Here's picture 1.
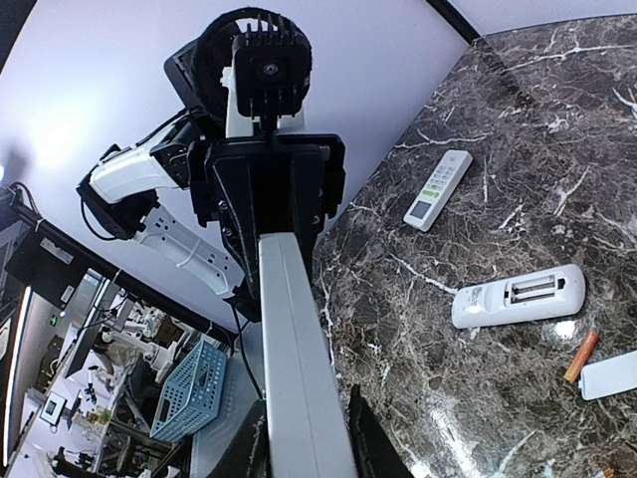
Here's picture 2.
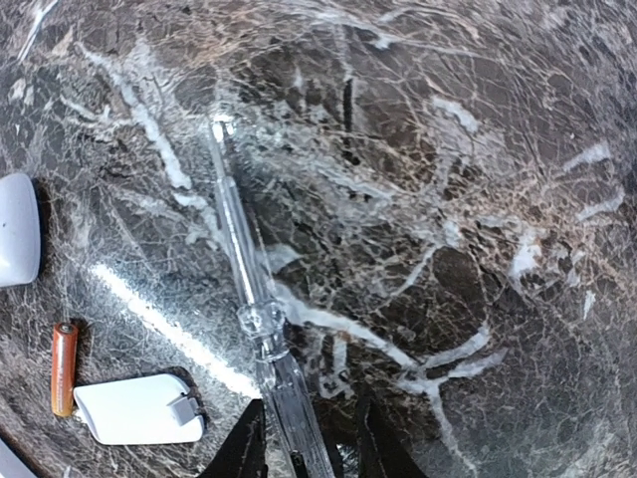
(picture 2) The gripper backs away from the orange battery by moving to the right.
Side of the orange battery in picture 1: right.
